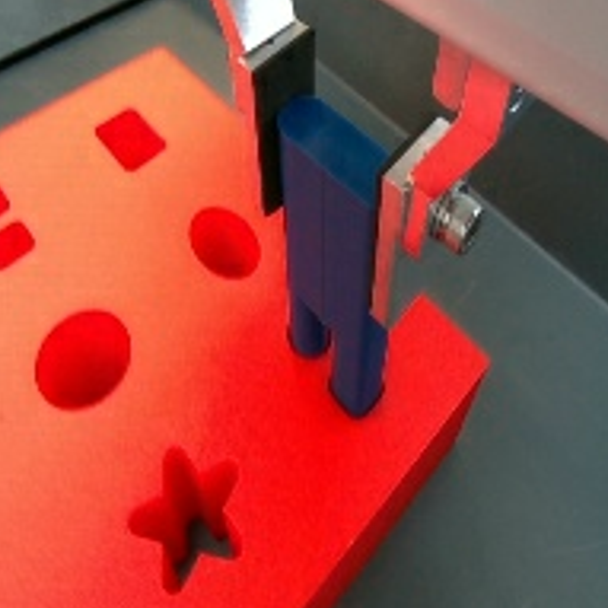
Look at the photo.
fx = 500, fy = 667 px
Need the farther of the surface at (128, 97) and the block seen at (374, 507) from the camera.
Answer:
It would be the surface at (128, 97).
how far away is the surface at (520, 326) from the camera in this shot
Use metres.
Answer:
That's 0.270m.
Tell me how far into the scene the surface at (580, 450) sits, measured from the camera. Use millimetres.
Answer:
I'd say 235mm.
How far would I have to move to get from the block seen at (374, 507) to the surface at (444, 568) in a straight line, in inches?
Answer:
About 2.4in, straight-line.
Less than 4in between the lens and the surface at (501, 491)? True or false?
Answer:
False.
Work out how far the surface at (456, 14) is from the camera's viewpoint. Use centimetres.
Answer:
The camera is 7.4cm from the surface at (456, 14).
